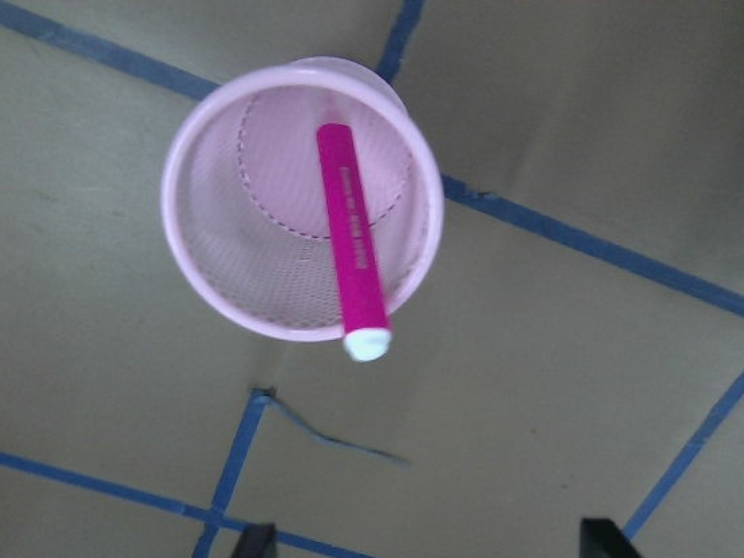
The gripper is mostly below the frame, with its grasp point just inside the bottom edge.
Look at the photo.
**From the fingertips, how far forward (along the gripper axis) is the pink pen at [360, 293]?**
1.7 inches.

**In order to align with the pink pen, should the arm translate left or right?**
Left.

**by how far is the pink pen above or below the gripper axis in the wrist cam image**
Up 2.5 inches.

